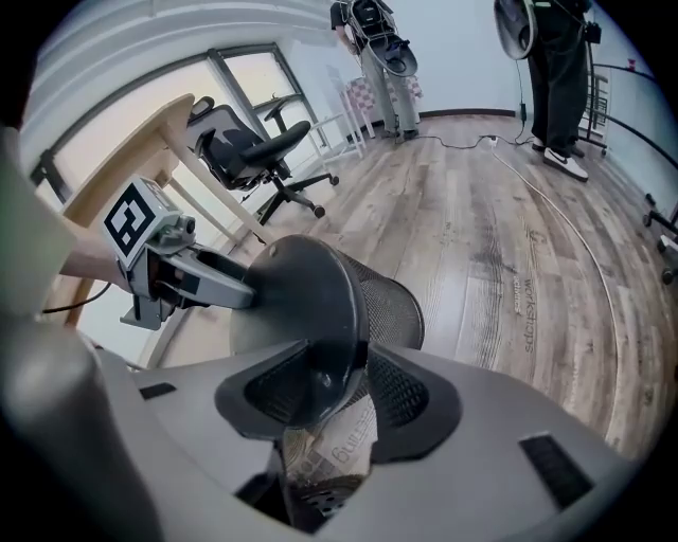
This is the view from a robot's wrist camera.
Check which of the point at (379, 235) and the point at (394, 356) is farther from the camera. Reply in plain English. The point at (379, 235) lies farther out.
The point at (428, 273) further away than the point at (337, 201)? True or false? false
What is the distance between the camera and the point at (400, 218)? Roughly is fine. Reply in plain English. I'd say 60 centimeters.
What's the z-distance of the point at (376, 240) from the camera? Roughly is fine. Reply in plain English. It's about 58 centimeters away.
